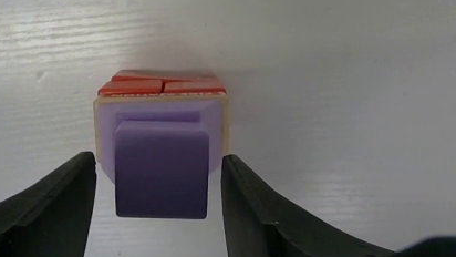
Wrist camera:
For the lilac block at (x=159, y=155), is its width over 2 cm? Yes.
